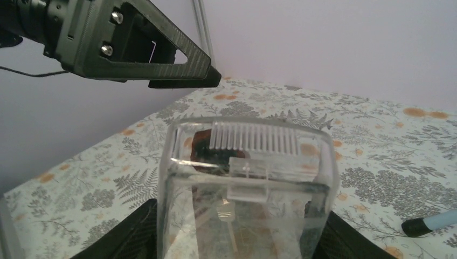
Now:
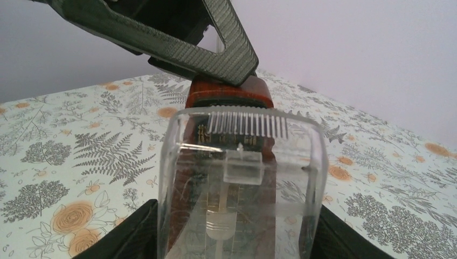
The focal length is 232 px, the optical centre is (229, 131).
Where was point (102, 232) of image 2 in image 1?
hidden
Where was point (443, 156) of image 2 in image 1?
[419, 117]
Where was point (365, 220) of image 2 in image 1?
[356, 188]
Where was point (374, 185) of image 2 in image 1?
[362, 158]
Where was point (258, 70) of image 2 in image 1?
[247, 81]
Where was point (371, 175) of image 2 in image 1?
[358, 149]
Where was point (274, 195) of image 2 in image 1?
moved
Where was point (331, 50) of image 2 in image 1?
[304, 50]
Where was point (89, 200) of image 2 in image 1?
hidden
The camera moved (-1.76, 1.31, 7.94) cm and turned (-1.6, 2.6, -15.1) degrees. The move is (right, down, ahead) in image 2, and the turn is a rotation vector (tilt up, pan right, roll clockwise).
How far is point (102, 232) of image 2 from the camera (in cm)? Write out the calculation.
In image 1: hidden, so can't triangulate
Depth by eye ≈ 24.7 cm
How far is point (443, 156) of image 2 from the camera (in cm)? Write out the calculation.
In image 1: (419, 117)
Lens distortion: small
Corrected for the turn = (419, 117) rotated by (1.6, -2.6, 15.1) degrees = (400, 158)
Parallax in x = 400 − 443 = -43 px
Pixels from centre = 400 − 229 = 171 px
Depth = (focal length × move right − pixels from centre × move ahead) / parallax = (232 × (-1.76) − 171 × 7.94) / (-43) = (-408.32 − 1357.74) / (-43) = -1766.06 / (-43) = 41.1 cm
